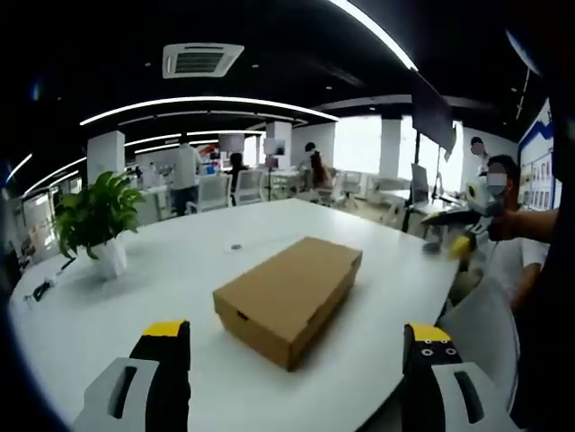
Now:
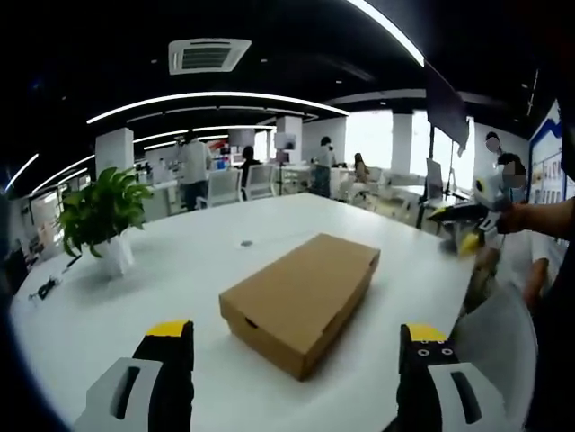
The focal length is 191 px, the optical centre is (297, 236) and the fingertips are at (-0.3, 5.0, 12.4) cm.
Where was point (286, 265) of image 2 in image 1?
[274, 266]
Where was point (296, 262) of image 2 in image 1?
[283, 263]
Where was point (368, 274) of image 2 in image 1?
[351, 273]
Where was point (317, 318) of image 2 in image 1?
[302, 310]
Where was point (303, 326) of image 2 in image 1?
[290, 317]
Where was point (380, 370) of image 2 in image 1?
[365, 362]
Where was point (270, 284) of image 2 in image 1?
[259, 282]
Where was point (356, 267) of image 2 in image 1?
[338, 267]
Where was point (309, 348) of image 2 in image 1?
[295, 337]
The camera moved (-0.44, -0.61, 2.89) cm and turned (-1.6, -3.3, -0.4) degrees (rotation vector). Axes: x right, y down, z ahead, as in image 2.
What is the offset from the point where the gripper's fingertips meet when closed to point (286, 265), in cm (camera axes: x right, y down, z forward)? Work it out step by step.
Match in image 1: (274, 266)
Lens distortion: small
Without the rotation = (274, 266) rotated by (1.6, 3.3, 0.4) degrees = (285, 260)
Parallax in y = 260 - 265 = -5 px, too small to triangulate
Estimated depth ≈ 33.6 cm
Right of the camera ≈ -2.0 cm
Down from the camera ≈ 5.3 cm
From the fingertips = (right, down, depth) - fingertips = (-2.0, 5.3, 33.6) - (-0.3, 5.0, 12.4) = (-1.7, 0.3, 21.2) cm
Between the fingers? no
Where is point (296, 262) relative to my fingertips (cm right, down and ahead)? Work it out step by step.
Match in image 1: (283, 263)
Lens distortion: small
Without the rotation = (283, 263) rotated by (1.6, 3.3, 0.4) degrees = (294, 257)
Parallax in y = 257 - 262 = -5 px, too small to triangulate
Estimated depth ≈ 34.6 cm
Right of the camera = (x - centre x) * depth / focal length = (296 - 297) * 34.6 / 191 = -0.2 cm
Down from the camera = (y - centre y) * depth / focal length = (262 - 236) * 34.6 / 191 = 4.7 cm
From the fingertips = (right, down, depth) - fingertips = (-0.2, 4.7, 34.6) - (-0.3, 5.0, 12.4) = (0.1, -0.3, 22.2) cm
Between the fingers? no
